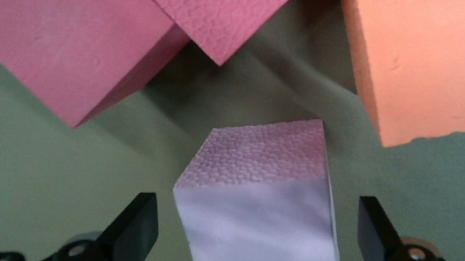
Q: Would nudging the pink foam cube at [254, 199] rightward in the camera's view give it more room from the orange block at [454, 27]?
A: No.
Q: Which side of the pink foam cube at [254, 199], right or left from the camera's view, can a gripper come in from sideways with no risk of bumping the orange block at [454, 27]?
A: Left.
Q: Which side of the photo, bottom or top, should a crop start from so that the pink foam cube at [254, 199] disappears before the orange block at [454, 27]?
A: Bottom.
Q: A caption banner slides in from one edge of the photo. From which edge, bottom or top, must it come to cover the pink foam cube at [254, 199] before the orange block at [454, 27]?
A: Bottom.
